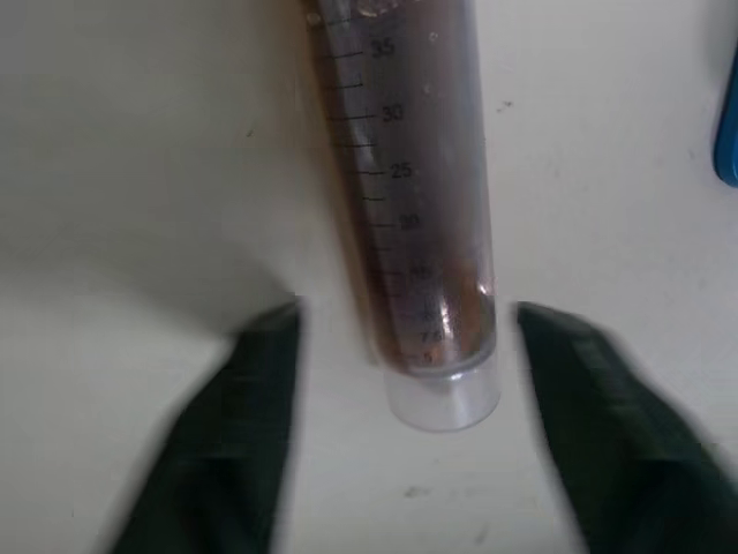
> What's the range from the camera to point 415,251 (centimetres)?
Maybe 8.9 centimetres.
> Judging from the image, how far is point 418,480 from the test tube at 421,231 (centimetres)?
Looks like 9.2 centimetres.
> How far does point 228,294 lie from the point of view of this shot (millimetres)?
The camera is 98 millimetres from point 228,294.
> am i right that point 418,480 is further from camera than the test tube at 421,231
yes
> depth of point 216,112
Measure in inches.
3.3 inches, roughly.
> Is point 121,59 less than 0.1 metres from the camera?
yes
